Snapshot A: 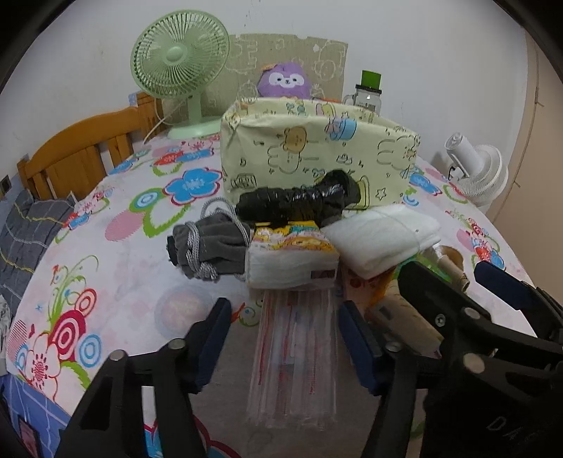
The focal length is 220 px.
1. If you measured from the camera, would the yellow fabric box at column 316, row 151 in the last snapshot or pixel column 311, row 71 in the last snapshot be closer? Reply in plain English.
The yellow fabric box at column 316, row 151 in the last snapshot is nearer the lens.
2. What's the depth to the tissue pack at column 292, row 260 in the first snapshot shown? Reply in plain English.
It's roughly 11.5 cm from the lens.
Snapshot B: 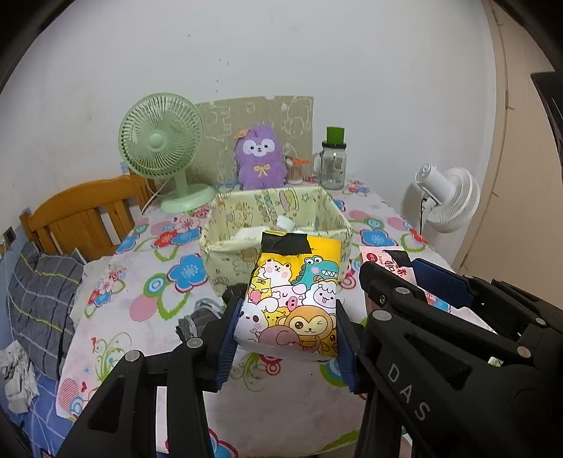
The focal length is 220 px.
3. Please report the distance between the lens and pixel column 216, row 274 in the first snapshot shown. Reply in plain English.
Estimated at 15.3 cm.
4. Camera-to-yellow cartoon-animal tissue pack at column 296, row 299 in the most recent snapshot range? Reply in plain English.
Somewhere near 10.6 cm.
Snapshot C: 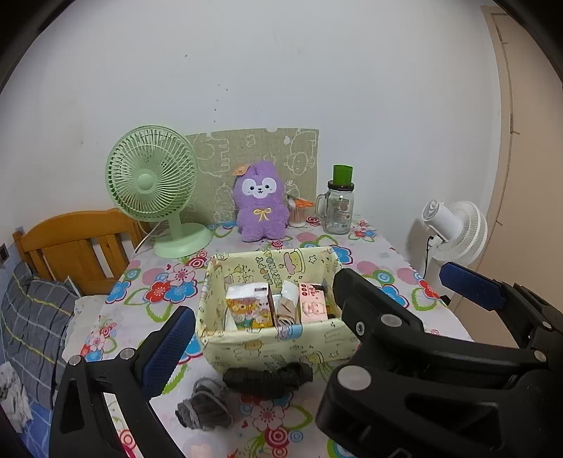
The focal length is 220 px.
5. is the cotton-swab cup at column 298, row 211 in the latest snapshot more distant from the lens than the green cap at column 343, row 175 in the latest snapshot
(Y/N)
Y
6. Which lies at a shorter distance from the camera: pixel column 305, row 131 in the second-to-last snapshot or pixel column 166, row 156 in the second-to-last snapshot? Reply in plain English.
Going with pixel column 166, row 156 in the second-to-last snapshot.
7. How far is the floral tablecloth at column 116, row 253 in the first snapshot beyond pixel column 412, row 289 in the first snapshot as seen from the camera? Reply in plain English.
The floral tablecloth at column 116, row 253 in the first snapshot sits 8.3 cm further back.
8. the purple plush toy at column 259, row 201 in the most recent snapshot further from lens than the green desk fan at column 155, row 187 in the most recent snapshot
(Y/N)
Y
